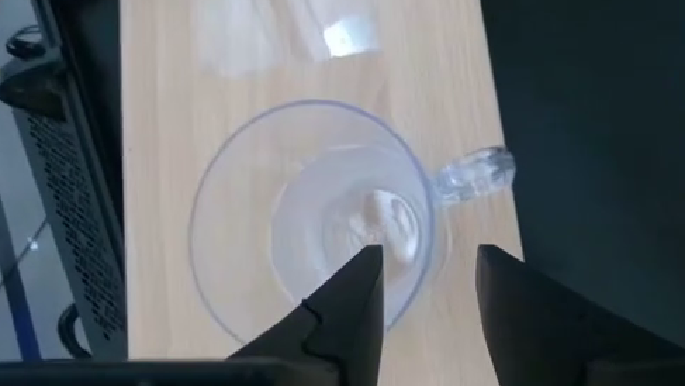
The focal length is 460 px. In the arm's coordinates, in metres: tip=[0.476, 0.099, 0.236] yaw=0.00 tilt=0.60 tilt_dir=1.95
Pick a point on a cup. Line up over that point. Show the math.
Cup: pixel (319, 171)
Going straight down, the gripper lands at: (466, 274)
Gap right in the image ≈ -0.063 m
Gap up in the image ≈ 0.046 m
Image right, in the arm's axes = (cos(yaw), sin(yaw)) = (cos(0.00), sin(0.00)) = (1.000, 0.000)
Image up, in the arm's axes = (-sin(yaw), cos(yaw)) = (0.000, 1.000)
Move = gap right · image right + gap up · image up = -0.063 · (1.000, 0.000) + 0.046 · (0.000, 1.000) = (-0.063, 0.046) m
Target = tip + move = (0.476, 0.099) + (-0.063, 0.046) = (0.413, 0.145) m
Distance to move = √((-0.063)² + 0.046²) = 0.078 m
Lined up already (within 0.02 m)? 0.078 ≥ 0.02, so no
